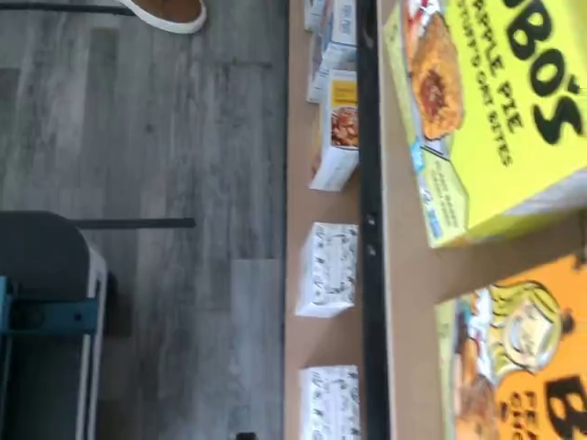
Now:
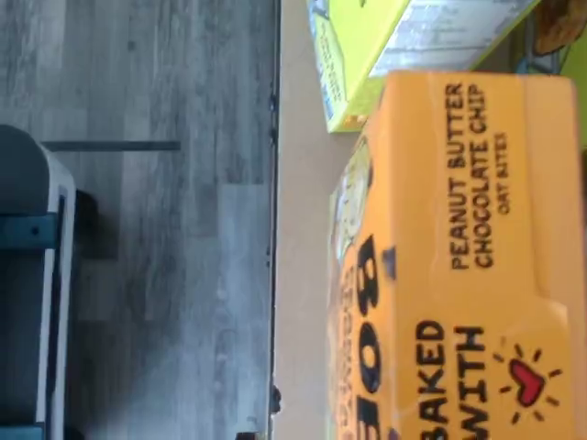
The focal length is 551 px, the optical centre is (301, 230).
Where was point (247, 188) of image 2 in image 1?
[259, 262]
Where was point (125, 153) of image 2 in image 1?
[140, 231]
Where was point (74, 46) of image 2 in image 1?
[93, 128]
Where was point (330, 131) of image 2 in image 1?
[433, 247]
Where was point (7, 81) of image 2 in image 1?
[25, 160]
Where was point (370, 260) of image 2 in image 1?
[575, 395]
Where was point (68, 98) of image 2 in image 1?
[86, 177]
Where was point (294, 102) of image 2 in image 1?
[399, 220]
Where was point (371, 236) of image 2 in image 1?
[576, 376]
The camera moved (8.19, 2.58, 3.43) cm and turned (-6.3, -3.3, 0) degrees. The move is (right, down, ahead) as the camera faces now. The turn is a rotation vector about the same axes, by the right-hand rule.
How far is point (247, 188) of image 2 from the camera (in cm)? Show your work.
Match in image 1: (259, 262)
Lens distortion: small
Corrected for the turn = (259, 262) rotated by (6.3, 3.3, 0) degrees = (291, 201)
Parallax in x = 291 - 247 = 44 px
Pixels from centre = 291 - 301 = -10 px
Depth = (focal length * move right - pixels from centre * move ahead) / parallax = (551 * 8.19 - (-10) * 3.43) / 44 = (4512.69 - (-34.3)) / 44 = 4546.99 / 44 = 103.3 cm
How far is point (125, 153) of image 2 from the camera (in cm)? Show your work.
Match in image 1: (140, 231)
Lens distortion: small
Corrected for the turn = (140, 231) rotated by (6.3, 3.3, 0) degrees = (173, 171)
Parallax in x = 173 - 125 = 48 px
Pixels from centre = 173 - 301 = -128 px
Depth = (focal length * move right - pixels from centre * move ahead) / parallax = (551 * 8.19 - (-128) * 3.43) / 48 = (4512.69 - (-439.04)) / 48 = 4951.73 / 48 = 103.2 cm
